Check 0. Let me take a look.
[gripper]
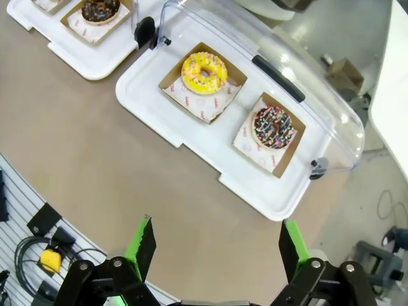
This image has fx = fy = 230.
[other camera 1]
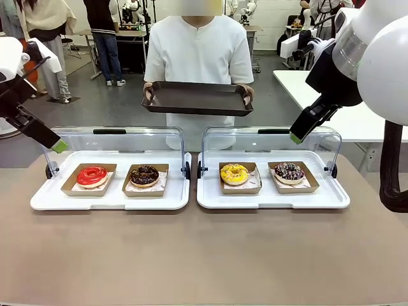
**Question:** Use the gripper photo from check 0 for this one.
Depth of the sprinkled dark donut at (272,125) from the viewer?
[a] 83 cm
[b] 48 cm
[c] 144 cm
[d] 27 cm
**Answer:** b

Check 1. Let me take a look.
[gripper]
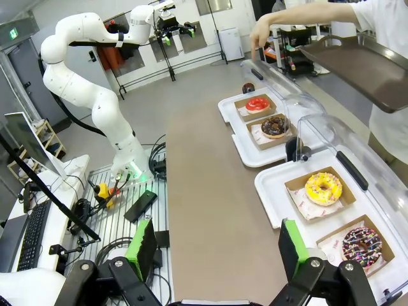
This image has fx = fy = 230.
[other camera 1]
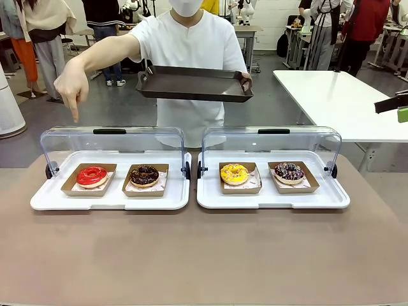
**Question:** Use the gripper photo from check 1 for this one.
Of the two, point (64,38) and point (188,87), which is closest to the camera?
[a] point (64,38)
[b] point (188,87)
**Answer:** a

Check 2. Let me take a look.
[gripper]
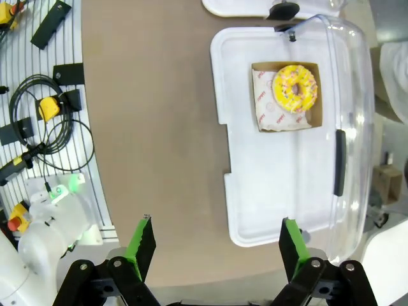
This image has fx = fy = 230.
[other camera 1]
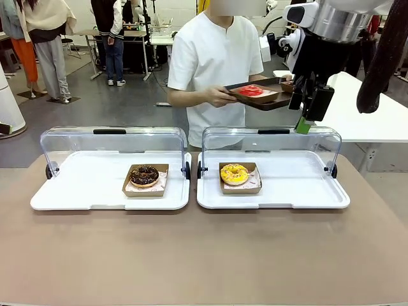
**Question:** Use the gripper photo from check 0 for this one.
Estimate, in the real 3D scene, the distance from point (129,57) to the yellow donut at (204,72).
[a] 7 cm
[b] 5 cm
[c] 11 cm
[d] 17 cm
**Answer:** d

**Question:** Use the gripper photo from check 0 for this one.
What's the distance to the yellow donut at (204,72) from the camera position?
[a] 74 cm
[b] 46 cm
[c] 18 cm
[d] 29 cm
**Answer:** b

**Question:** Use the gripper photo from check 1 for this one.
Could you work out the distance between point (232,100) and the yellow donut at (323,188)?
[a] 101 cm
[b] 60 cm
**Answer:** b

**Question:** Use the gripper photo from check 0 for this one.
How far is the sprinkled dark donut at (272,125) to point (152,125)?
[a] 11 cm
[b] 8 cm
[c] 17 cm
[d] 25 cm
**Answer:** d

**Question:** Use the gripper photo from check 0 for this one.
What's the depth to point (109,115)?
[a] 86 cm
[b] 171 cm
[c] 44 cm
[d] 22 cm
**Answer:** c

